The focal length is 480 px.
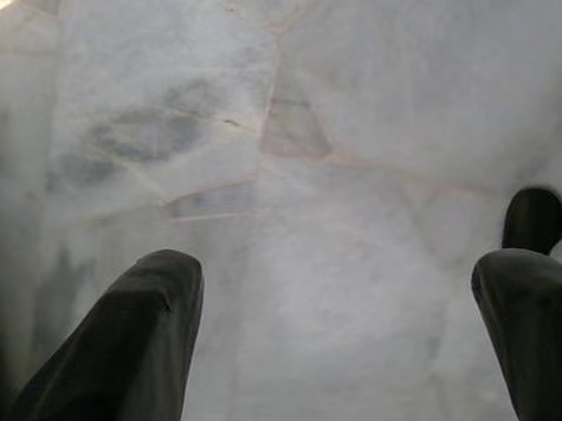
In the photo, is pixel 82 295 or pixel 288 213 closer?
pixel 288 213

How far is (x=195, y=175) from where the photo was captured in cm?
70.3

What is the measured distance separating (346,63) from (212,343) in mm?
444

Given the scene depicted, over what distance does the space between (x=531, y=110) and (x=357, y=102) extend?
0.213m

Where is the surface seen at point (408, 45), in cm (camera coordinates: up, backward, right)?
(20.5, -60.2, 15.9)

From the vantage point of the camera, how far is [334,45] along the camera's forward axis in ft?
2.048

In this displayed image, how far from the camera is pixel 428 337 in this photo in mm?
636

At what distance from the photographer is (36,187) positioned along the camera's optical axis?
81.6 cm

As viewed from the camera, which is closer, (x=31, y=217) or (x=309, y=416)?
(x=309, y=416)

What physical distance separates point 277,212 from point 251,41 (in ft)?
0.752

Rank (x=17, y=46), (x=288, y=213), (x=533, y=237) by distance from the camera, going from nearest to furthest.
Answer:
(x=533, y=237) → (x=288, y=213) → (x=17, y=46)

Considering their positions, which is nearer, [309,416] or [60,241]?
[309,416]

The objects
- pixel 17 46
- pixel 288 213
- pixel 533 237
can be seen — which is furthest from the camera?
pixel 17 46

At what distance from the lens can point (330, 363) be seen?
681 mm

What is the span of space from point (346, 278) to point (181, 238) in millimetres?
251

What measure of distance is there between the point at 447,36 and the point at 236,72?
0.277 meters

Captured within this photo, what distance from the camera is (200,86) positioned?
0.687 meters

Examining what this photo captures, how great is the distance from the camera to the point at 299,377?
2.283 feet

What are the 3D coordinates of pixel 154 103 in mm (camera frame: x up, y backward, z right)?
(154, -713, -182)

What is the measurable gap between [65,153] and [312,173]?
40.3 cm

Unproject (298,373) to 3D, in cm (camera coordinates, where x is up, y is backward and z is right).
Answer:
(-23.9, -69.5, 2.6)

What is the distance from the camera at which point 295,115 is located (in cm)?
64.8

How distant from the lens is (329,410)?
0.692 meters
